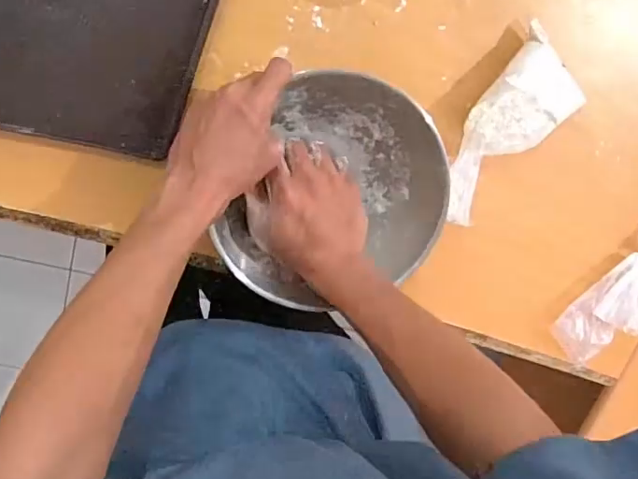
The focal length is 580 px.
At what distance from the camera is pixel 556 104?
569 millimetres

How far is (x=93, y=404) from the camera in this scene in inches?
11.67

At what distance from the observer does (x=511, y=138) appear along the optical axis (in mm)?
570

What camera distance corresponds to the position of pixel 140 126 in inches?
20.43

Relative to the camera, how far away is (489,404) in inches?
13.86

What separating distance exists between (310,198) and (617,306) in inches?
17.60

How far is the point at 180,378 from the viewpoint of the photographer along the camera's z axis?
1.532 ft

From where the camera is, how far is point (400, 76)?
570 millimetres

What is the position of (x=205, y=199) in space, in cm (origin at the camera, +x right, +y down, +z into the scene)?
(-8.4, -3.1, 42.7)

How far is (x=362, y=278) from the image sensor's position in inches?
19.00

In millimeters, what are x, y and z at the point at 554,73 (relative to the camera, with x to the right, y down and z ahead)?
(247, -186, 561)

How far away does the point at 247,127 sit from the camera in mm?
444

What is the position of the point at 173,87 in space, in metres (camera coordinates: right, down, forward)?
(-0.132, -0.146, 0.515)

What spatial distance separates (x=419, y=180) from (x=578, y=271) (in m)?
0.282
